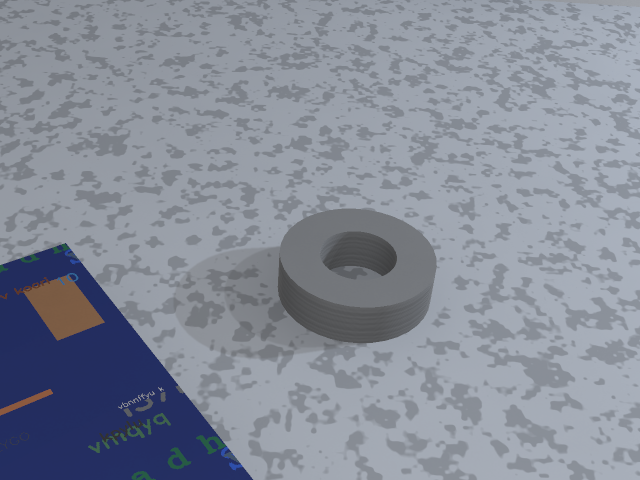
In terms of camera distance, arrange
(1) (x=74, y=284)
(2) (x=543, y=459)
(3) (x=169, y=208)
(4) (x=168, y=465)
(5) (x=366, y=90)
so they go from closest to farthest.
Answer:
1. (4) (x=168, y=465)
2. (2) (x=543, y=459)
3. (1) (x=74, y=284)
4. (3) (x=169, y=208)
5. (5) (x=366, y=90)

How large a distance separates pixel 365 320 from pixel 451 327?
0.041m

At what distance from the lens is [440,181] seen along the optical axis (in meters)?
0.476

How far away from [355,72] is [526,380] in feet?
0.823

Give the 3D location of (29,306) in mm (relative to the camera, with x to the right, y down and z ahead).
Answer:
(-109, 25, 361)

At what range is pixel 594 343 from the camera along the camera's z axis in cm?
39.0

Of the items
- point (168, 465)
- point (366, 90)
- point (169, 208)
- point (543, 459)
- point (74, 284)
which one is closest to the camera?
point (168, 465)

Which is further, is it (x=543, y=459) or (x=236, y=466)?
(x=543, y=459)

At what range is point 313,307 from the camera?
377 mm

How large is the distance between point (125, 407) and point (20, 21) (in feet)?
1.122

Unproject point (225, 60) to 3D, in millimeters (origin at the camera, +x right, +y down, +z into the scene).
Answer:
(-55, -105, 562)

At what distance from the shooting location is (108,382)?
33.3cm

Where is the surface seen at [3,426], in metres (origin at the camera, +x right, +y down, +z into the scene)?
(-0.104, 0.061, 0.314)

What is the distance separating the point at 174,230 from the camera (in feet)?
1.412

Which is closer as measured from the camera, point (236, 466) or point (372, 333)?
point (236, 466)

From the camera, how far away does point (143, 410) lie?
32.4 cm

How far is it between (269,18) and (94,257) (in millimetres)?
257

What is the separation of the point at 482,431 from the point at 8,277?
0.190 m

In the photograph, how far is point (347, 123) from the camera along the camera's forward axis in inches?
20.26

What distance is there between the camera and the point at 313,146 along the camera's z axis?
1.621ft

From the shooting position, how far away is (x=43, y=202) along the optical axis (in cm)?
44.0

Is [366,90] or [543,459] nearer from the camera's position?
[543,459]

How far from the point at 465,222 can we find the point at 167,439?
0.194 meters
